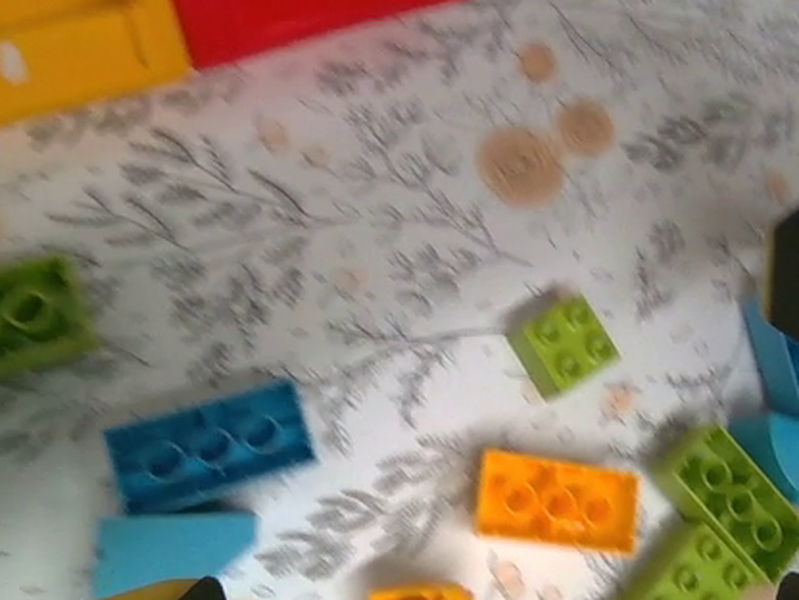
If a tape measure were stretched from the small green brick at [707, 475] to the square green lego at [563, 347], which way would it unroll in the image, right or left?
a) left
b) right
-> a
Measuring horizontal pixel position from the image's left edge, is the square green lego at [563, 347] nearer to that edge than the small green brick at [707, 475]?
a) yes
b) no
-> a
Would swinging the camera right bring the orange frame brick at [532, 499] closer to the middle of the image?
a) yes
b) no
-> a
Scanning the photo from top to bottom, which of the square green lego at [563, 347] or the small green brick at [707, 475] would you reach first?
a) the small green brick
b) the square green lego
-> b
